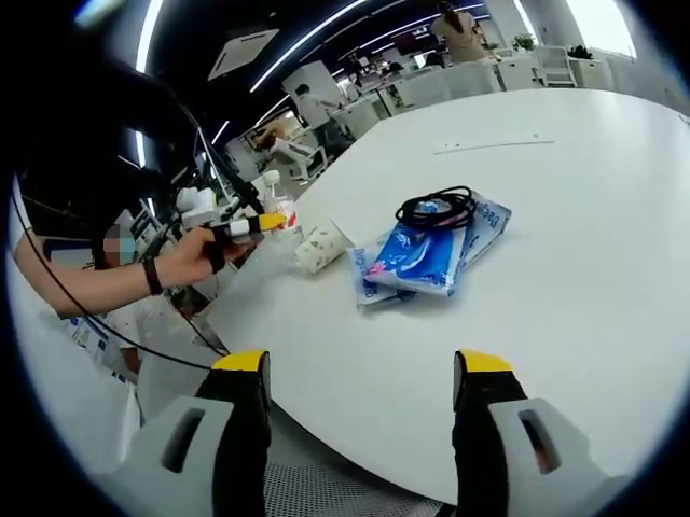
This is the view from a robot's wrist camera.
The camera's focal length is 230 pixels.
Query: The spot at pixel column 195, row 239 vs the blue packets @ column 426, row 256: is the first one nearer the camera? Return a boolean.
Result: False
